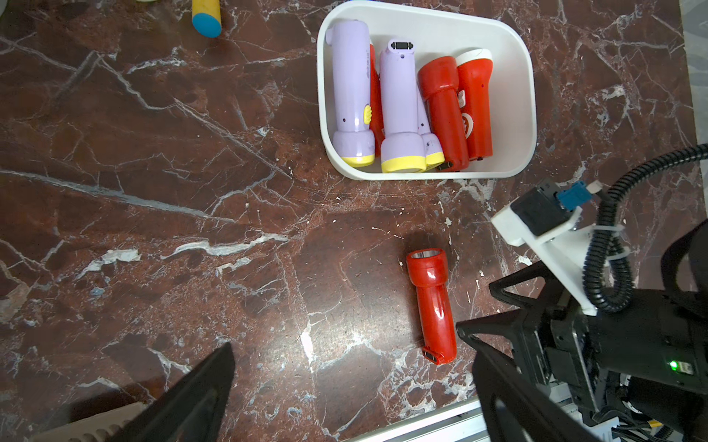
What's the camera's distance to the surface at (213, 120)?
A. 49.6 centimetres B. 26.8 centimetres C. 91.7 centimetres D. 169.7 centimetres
B. 26.8 centimetres

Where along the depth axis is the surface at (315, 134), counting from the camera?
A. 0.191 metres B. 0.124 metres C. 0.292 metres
C. 0.292 metres

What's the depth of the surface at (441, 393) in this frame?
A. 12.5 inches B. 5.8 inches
A. 12.5 inches

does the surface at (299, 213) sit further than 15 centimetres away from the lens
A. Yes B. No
A. Yes

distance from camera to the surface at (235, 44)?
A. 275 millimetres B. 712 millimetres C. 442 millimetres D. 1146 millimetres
A. 275 millimetres

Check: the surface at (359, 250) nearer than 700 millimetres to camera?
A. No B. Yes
B. Yes

